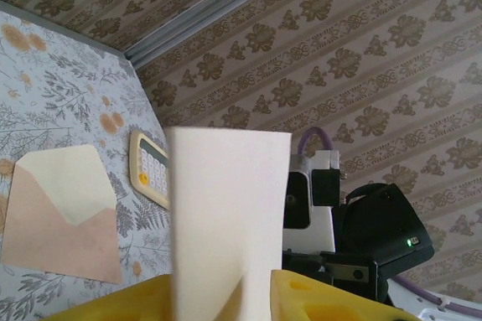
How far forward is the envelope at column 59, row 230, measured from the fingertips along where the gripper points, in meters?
around 0.234m
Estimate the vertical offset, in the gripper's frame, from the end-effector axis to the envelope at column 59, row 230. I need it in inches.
down: 6.1in
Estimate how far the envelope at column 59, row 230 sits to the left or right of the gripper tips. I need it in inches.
left: 7.2in
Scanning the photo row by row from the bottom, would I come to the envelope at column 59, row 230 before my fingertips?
no
